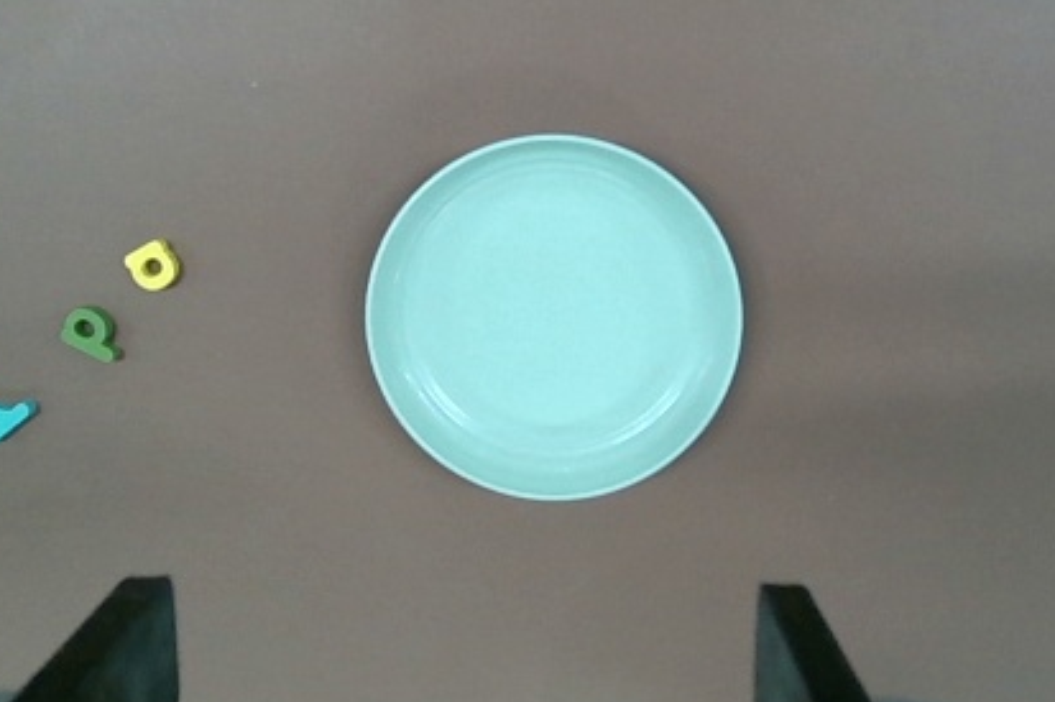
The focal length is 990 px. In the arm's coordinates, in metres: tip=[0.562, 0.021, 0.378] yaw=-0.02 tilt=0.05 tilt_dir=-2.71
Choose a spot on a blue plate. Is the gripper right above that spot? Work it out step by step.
Blue plate: at (553, 312)
Where the gripper would land: (547, 259)
Offset right in the image ≈ 0.003 m
Offset up in the image ≈ -0.030 m
Image right, in the arm's axes = (cos(yaw), sin(yaw)) = (cos(-0.02), sin(-0.02)) = (1.000, -0.020)
Image up, in the arm's axes = (-sin(yaw), cos(yaw)) = (0.020, 1.000)
Move = offset right · image right + offset up · image up = 0.003 · (1.000, -0.020) + (-0.030) · (0.020, 1.000) = (0.002, -0.030) m
Target = tip + move = (0.562, 0.021) + (0.002, -0.030) = (0.564, -0.009) m
Length of the move = √(0.002² + (-0.030)²) = 0.030 m
Lined up (within 0.02 m)? 0.030 ≥ 0.02, so no
